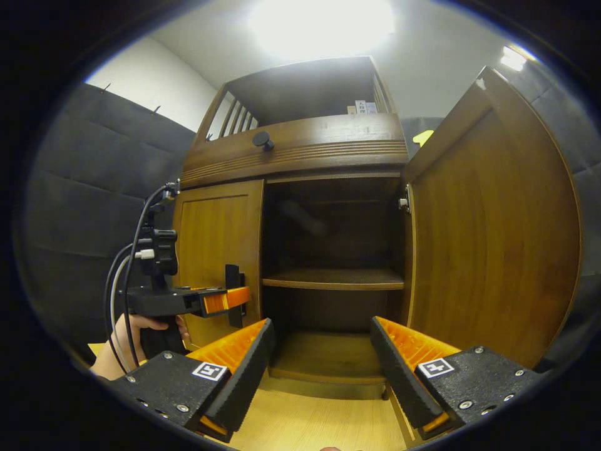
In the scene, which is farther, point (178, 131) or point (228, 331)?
point (178, 131)

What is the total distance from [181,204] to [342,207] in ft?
1.68

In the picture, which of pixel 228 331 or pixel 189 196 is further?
pixel 189 196

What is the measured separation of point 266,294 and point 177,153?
56.38 inches

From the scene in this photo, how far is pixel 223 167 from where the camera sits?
1.445 ft

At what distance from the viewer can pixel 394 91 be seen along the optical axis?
1.08m

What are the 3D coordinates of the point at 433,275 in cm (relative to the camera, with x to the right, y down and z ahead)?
(16.7, 7.2, 20.5)

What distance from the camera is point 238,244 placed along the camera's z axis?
0.39 metres

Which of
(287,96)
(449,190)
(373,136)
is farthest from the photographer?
(287,96)

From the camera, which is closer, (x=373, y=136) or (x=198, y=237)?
(x=373, y=136)

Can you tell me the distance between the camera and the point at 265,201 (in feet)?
1.32

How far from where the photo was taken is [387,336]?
103mm

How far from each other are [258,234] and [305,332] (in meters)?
0.52

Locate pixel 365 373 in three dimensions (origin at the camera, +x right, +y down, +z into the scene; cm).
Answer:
(15.1, 42.2, 35.2)

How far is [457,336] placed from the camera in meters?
0.12

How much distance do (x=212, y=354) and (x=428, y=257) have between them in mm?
267

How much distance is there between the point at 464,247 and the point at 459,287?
47 millimetres

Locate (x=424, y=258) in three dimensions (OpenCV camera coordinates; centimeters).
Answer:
(17.3, 5.2, 23.8)

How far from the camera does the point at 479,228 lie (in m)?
0.12

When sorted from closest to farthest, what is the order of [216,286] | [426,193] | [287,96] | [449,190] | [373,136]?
[449,190]
[426,193]
[373,136]
[216,286]
[287,96]

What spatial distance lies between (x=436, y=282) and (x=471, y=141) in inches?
7.45

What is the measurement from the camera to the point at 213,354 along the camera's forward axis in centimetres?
8.6

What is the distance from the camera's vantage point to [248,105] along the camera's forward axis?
2.571 feet
